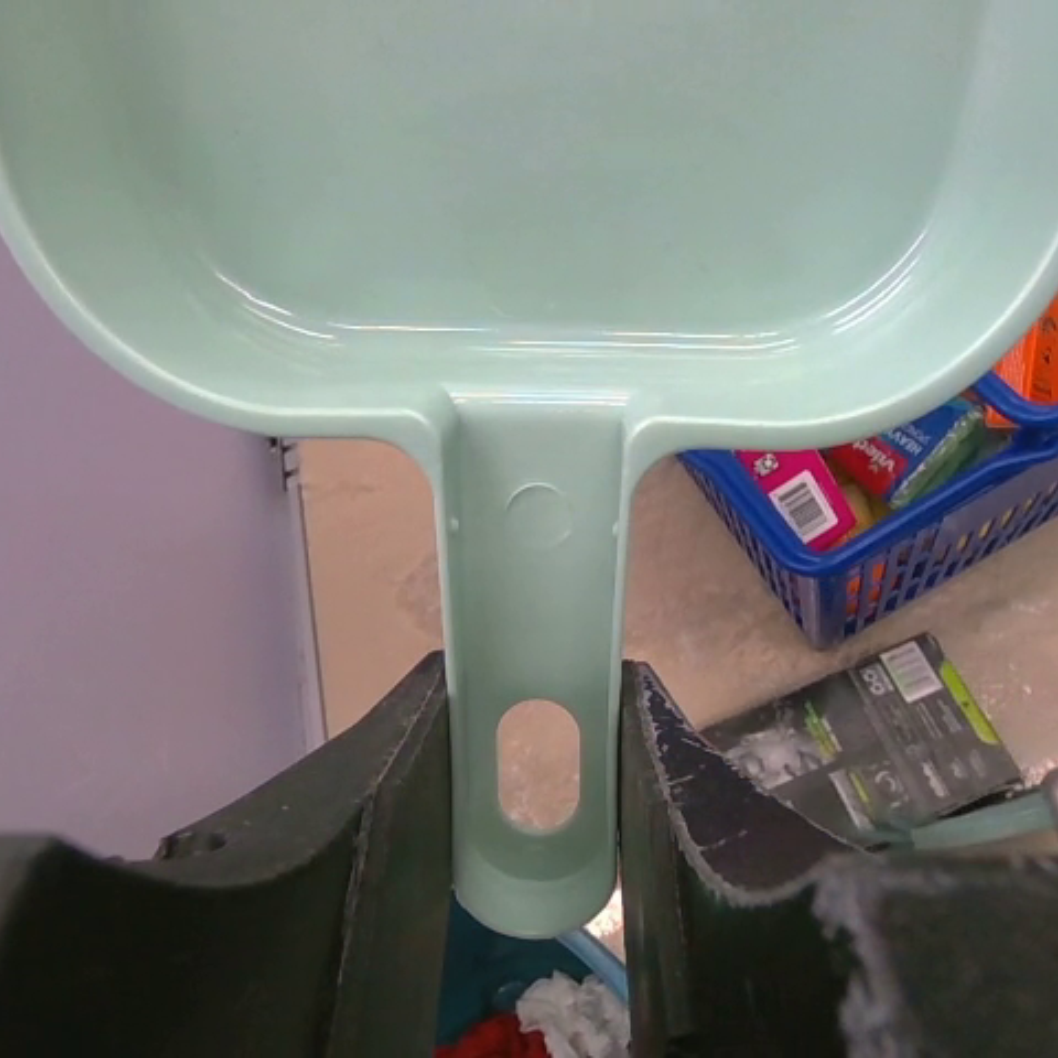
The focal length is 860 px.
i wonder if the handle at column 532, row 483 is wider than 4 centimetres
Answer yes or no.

no

